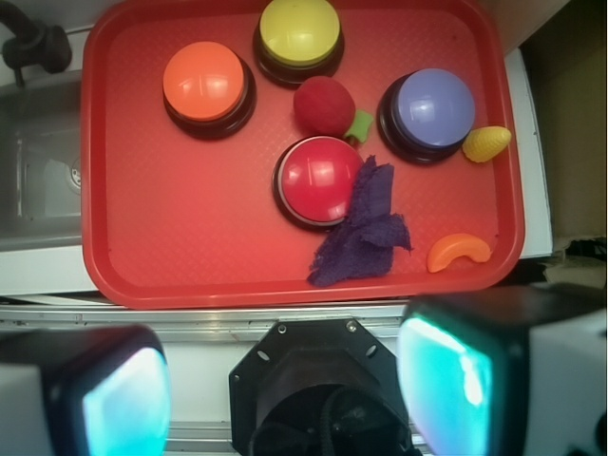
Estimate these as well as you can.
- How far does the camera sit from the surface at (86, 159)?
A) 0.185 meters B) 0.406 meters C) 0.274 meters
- C)
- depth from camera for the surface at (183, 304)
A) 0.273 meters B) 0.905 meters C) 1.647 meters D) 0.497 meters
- A)
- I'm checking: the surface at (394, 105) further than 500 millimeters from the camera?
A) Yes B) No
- B)
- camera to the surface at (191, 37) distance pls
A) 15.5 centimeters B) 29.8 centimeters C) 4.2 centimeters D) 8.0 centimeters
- B)
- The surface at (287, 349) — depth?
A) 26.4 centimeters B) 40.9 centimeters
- A)
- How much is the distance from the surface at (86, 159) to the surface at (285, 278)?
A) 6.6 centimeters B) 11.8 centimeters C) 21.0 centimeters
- C)
